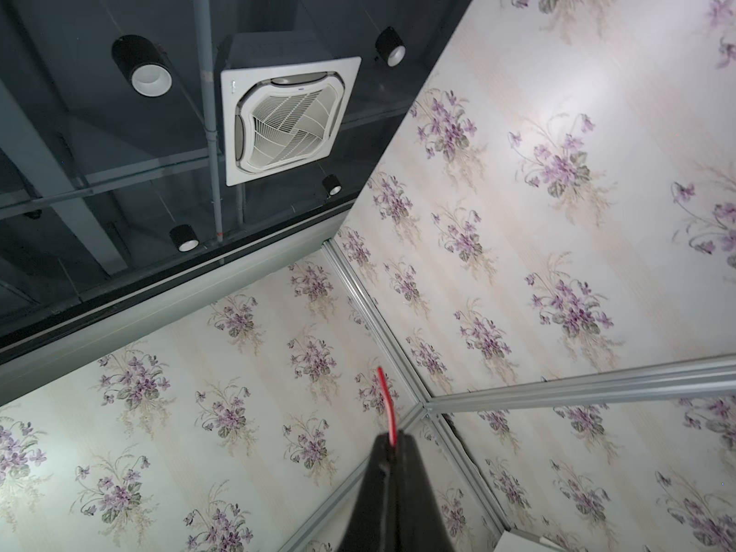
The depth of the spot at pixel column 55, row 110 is 204 centimetres.
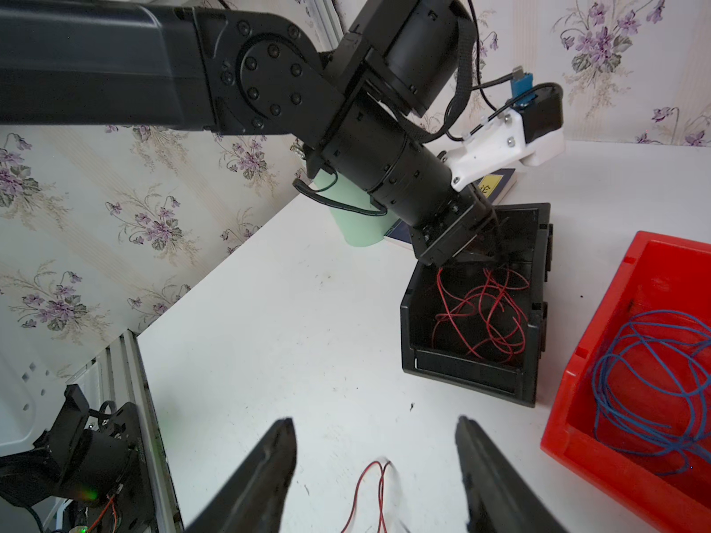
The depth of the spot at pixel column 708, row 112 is 36 centimetres.
